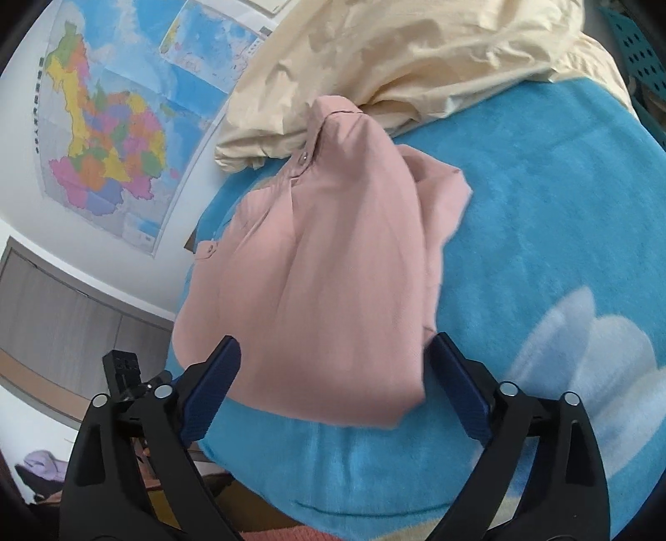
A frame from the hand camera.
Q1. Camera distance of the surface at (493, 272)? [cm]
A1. Close to 11.3 cm.

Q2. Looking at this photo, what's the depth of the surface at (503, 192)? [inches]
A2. Somewhere near 4.7 in.

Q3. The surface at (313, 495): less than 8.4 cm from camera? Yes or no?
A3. no

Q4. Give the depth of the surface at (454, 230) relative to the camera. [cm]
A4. 13.8 cm or so.

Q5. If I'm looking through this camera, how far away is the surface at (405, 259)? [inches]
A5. About 4.6 in from the camera.

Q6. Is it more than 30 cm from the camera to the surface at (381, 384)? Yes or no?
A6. no

